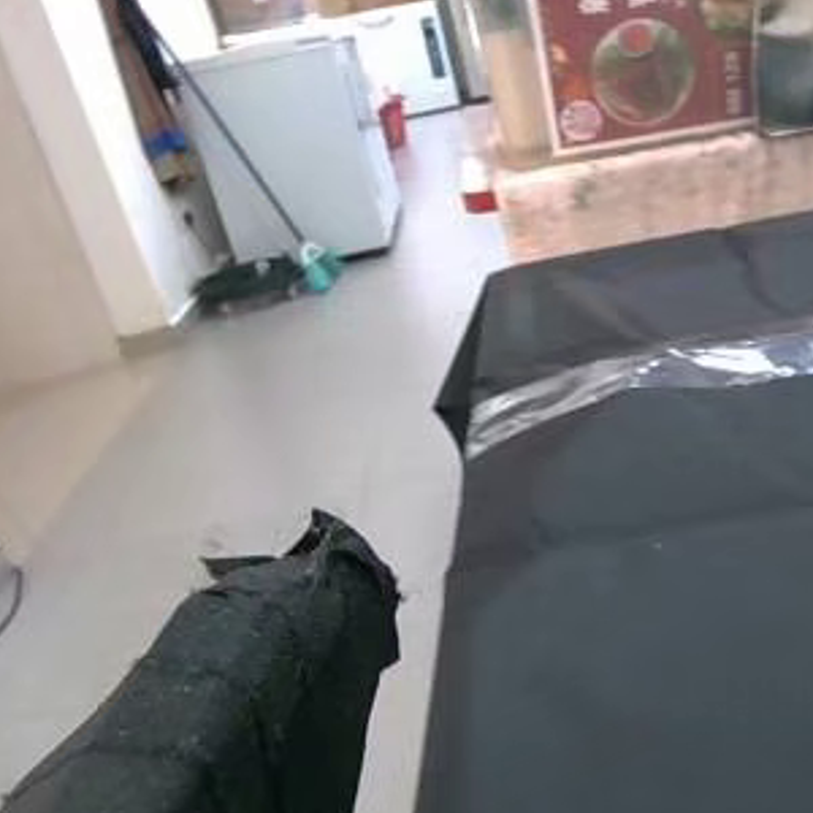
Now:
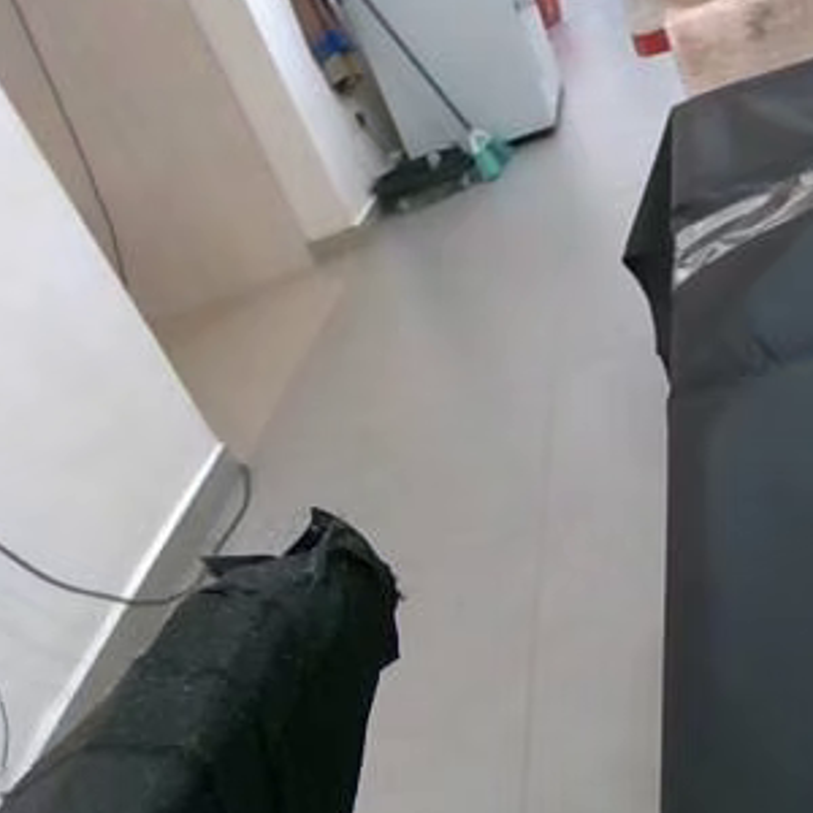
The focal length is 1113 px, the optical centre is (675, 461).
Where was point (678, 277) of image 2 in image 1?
[472, 451]
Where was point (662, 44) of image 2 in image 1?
[490, 204]
